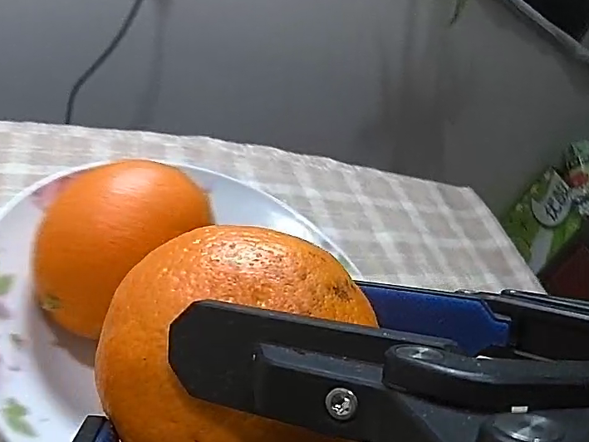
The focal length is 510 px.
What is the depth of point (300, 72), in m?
0.489
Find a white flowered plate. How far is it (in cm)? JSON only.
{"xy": [31, 375], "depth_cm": 16.3}
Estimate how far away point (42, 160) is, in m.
0.268
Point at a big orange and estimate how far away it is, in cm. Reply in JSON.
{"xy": [114, 213], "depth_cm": 16.7}
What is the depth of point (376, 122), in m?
0.572
